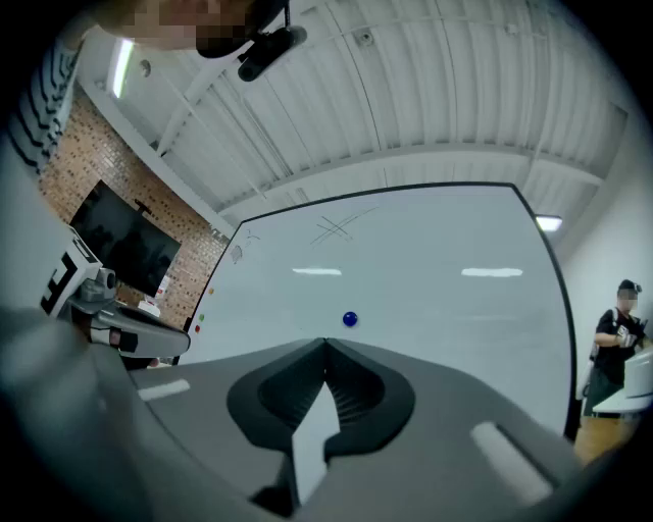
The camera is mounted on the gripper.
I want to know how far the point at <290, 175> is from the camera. 186.0 cm
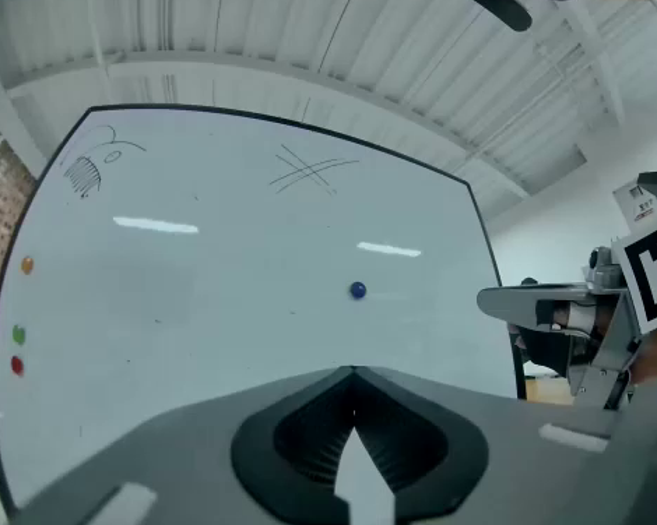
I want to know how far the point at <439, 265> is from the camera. 44.9 cm
